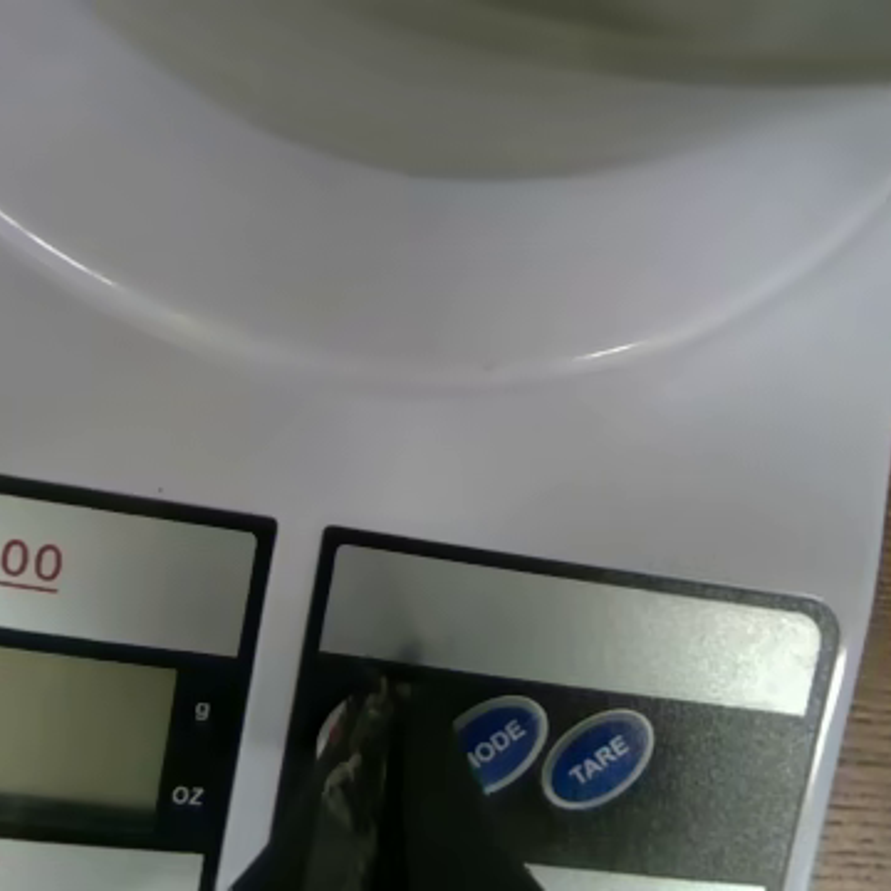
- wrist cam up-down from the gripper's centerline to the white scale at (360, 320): 44 mm up
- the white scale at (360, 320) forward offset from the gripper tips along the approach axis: 21 mm
